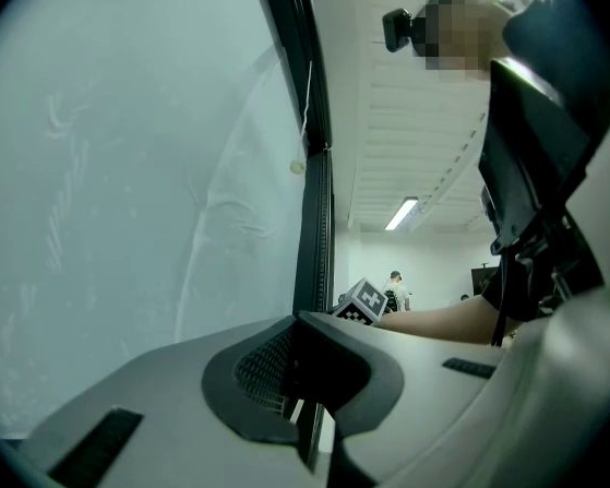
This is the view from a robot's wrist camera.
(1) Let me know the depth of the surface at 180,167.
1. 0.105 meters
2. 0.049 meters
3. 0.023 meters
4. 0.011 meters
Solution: 1.
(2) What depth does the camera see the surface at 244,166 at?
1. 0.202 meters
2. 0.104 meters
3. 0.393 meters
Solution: 1.
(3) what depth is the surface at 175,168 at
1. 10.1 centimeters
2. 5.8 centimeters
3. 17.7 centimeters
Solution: 1.
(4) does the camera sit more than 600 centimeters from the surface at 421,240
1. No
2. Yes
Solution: 1.
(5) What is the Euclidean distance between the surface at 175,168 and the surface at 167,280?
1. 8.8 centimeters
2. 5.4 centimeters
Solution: 1.
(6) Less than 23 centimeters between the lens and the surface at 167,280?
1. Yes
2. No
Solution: 1.
